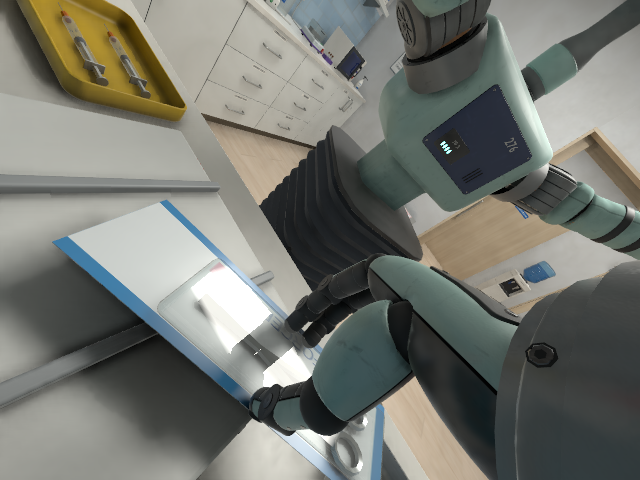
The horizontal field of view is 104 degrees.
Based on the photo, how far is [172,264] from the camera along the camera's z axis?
13.3cm

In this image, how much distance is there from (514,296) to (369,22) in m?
4.43

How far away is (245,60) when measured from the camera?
159.9cm

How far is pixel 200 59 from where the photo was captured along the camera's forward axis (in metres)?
1.44

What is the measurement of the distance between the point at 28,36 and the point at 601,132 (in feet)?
10.49

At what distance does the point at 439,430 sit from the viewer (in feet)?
6.09

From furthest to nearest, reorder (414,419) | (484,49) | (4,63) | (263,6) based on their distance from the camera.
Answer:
(414,419), (263,6), (484,49), (4,63)

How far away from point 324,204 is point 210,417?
418 mm

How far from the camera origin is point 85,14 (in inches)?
12.72

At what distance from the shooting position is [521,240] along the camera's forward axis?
4.11 meters

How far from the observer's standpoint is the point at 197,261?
145 mm

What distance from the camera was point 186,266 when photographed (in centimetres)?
13.8

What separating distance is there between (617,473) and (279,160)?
257.5 cm

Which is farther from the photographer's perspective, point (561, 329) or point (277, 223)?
point (277, 223)

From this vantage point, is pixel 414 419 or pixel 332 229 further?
pixel 414 419

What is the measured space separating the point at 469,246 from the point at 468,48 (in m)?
4.86

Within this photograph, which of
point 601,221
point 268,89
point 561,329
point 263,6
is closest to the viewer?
point 561,329

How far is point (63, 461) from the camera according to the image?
95 millimetres

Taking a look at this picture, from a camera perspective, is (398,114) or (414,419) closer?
(398,114)

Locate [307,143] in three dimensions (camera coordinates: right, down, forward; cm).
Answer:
(-14.9, -114.8, 294.0)

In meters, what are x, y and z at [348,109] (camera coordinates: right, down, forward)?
(0.323, -1.479, 2.801)

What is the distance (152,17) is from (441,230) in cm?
289.5

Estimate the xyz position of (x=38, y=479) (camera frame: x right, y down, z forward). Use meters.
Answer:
(-0.102, 0.086, 0.089)
